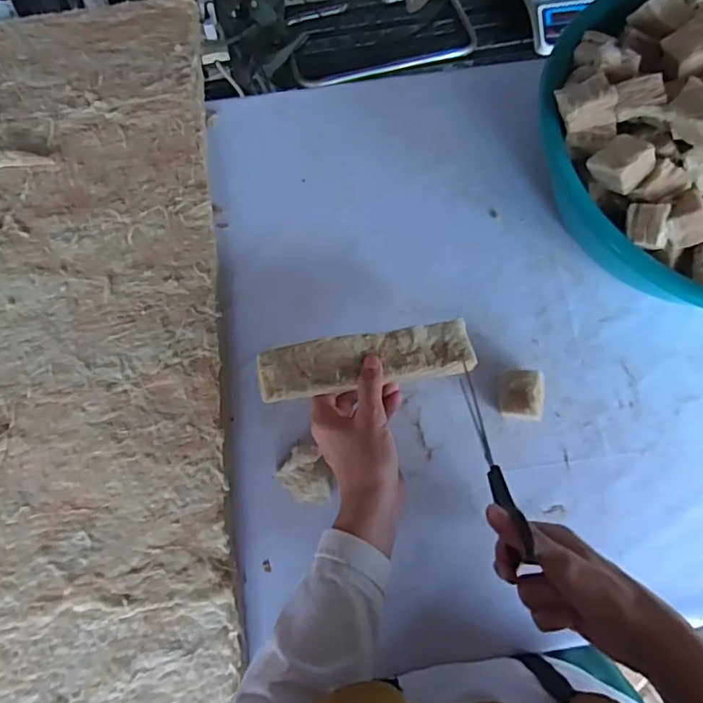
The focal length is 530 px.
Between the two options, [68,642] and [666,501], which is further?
[666,501]

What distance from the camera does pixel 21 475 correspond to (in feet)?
1.557

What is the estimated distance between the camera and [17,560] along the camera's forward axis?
46.0cm

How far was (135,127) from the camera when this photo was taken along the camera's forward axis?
55.8cm

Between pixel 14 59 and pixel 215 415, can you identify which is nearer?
pixel 215 415

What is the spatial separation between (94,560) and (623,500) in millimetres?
466

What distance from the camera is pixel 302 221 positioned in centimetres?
56.8

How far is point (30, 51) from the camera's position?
1.923 ft

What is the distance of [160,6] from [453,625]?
0.742 m

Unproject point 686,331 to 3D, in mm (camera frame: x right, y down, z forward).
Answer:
(333, -24, 545)

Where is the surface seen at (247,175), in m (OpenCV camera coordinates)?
(-0.117, -0.199, 0.573)

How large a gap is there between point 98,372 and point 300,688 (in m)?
0.316

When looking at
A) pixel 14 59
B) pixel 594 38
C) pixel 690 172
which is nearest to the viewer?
pixel 690 172

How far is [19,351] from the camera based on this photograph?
496 millimetres

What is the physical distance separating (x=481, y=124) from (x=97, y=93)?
44.0cm

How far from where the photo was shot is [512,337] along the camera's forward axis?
542mm

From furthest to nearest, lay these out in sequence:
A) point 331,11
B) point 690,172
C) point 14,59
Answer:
1. point 331,11
2. point 14,59
3. point 690,172

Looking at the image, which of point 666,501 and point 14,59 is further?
point 14,59

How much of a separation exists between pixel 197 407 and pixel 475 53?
40.98 inches

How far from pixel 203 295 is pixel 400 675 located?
0.364 m

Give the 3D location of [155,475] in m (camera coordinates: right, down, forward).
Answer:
(-0.173, 0.105, 0.475)

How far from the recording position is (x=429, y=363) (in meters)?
0.464

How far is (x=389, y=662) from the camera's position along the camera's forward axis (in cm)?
45.5
